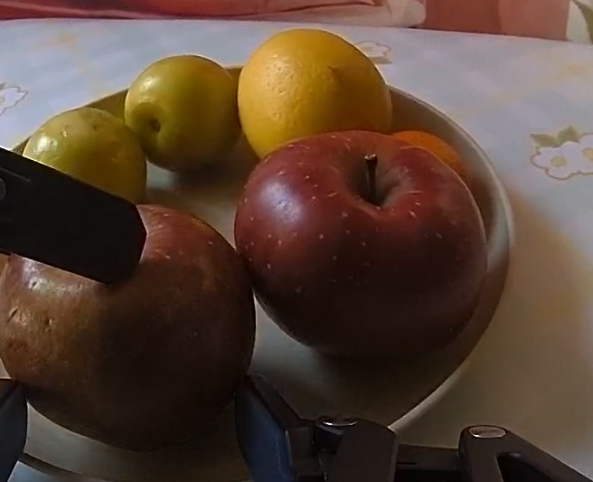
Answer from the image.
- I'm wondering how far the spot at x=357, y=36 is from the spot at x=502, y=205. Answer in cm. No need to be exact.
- around 19 cm
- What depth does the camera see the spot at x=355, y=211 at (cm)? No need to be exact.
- around 16 cm
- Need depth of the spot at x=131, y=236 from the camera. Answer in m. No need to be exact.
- around 0.12 m
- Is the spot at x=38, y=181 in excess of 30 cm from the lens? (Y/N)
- N
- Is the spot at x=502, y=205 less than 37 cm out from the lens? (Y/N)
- Y
